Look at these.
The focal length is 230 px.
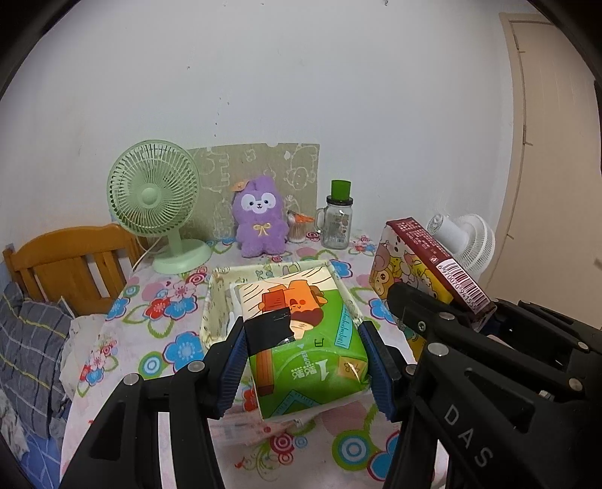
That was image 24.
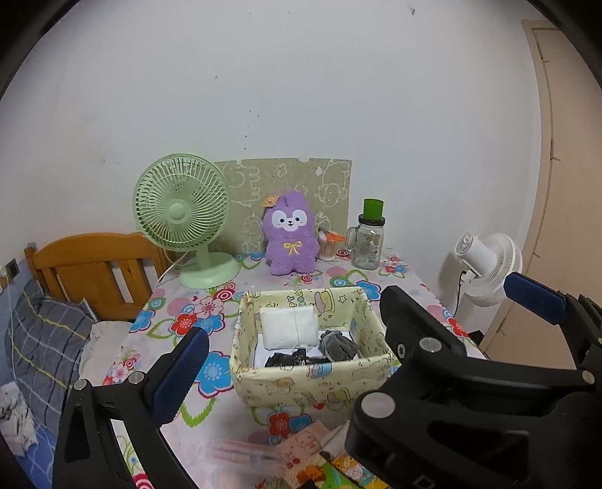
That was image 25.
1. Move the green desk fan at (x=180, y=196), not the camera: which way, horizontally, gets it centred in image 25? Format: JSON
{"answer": "right"}
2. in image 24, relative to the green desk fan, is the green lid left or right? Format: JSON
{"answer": "right"}
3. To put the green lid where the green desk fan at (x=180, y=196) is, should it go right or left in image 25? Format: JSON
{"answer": "left"}
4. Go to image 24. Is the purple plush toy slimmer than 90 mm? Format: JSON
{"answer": false}
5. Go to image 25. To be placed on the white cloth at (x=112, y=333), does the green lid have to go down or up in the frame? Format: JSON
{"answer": "down"}
